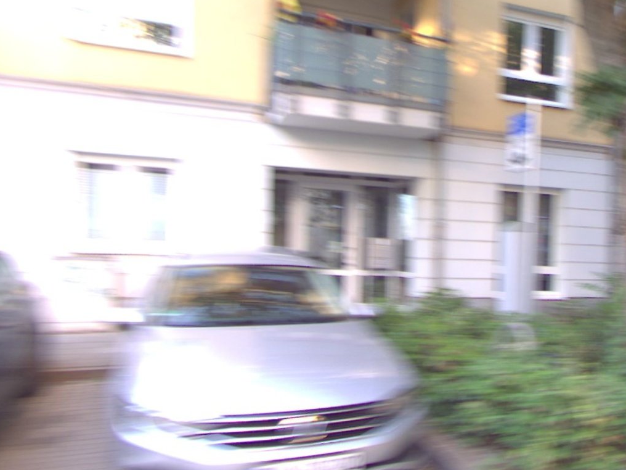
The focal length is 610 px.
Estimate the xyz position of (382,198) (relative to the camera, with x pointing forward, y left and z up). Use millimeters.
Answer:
(12513, -1447, 710)

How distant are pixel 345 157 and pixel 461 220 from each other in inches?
89.5

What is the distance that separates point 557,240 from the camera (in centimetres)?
1099

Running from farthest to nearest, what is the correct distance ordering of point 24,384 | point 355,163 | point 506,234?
point 355,163 > point 506,234 > point 24,384

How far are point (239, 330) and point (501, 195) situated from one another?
8.04 meters

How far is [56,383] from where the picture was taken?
6.45m

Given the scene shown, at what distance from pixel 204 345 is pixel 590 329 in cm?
424

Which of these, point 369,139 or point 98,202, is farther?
point 369,139

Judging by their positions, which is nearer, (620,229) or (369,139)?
(620,229)

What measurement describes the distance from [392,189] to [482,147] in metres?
2.11

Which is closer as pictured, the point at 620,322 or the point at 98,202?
the point at 620,322

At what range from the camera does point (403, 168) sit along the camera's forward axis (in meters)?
10.1

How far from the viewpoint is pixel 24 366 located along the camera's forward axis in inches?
216

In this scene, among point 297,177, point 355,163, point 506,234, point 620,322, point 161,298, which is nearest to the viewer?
point 620,322

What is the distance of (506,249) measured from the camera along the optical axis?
7807 millimetres

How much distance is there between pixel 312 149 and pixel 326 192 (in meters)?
3.18

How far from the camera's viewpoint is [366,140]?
9.90 m

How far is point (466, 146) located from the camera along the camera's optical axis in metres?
10.3

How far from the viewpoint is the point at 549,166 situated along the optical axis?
1070 centimetres

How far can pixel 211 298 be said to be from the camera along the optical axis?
5623 millimetres

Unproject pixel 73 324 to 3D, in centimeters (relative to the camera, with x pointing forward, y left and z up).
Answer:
(854, 310, -115)

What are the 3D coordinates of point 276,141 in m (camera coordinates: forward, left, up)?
(9.60, 0.52, 1.36)

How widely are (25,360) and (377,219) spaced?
8176 mm
